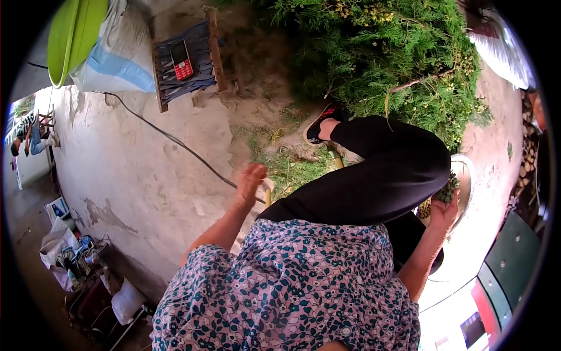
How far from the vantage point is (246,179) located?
0.439 meters

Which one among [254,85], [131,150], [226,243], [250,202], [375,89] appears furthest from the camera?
[131,150]

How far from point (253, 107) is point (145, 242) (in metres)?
1.262

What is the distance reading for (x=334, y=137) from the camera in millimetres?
480

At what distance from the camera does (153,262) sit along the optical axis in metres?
1.166

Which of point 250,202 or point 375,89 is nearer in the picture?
point 250,202

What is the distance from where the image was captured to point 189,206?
853 millimetres

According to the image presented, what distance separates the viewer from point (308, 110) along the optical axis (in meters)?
0.643

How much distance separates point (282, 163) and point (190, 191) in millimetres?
485

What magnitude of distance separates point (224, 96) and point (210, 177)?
14.28 inches

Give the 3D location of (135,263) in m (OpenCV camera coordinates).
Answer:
(-1.402, 0.883, 1.194)

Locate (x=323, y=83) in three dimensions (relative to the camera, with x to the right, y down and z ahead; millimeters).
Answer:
(147, -289, 507)

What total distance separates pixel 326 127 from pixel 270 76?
30.9 cm

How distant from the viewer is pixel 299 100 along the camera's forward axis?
631 mm

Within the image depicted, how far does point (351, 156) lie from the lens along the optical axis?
67.6 cm

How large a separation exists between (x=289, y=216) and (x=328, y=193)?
82 millimetres

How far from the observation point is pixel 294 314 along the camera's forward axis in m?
0.141

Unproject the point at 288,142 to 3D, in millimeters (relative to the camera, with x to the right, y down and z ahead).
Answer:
(43, -124, 687)

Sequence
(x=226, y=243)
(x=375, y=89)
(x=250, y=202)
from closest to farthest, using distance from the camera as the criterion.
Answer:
(x=226, y=243) < (x=250, y=202) < (x=375, y=89)

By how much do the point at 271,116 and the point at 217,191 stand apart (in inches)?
16.51

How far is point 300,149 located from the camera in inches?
27.24

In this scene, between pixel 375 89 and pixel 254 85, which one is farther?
pixel 254 85

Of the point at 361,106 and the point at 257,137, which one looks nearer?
the point at 361,106
